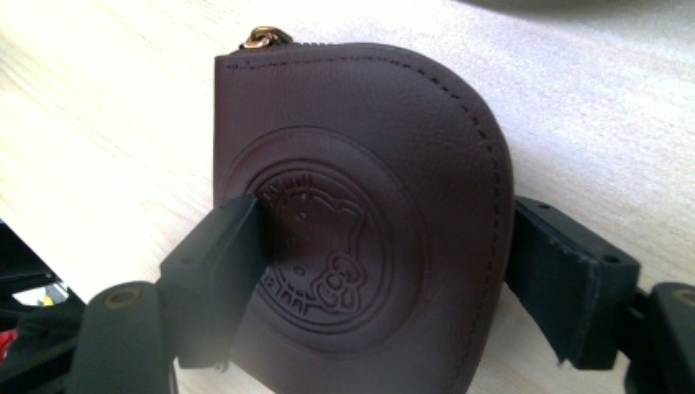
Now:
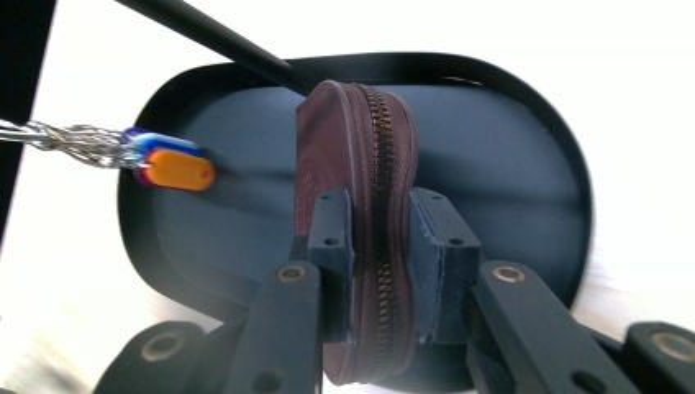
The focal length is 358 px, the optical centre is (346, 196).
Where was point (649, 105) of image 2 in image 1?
out of view
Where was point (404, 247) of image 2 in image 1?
moved
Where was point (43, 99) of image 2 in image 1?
out of view
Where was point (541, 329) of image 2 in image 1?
on the gripper
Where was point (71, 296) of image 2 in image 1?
out of view
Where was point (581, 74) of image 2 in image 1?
out of view
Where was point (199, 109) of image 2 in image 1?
out of view
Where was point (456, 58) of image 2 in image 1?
out of view
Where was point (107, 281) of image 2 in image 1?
out of view
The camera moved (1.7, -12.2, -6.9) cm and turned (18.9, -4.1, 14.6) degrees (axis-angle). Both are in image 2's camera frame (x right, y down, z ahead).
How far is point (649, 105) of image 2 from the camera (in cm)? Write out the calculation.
Match in image 1: out of view, so can't triangulate
Depth by eye ~ 14.6 cm
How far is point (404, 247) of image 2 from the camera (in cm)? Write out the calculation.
Match in image 1: it moved, so can't triangulate
Depth by eye ~ 10.4 cm
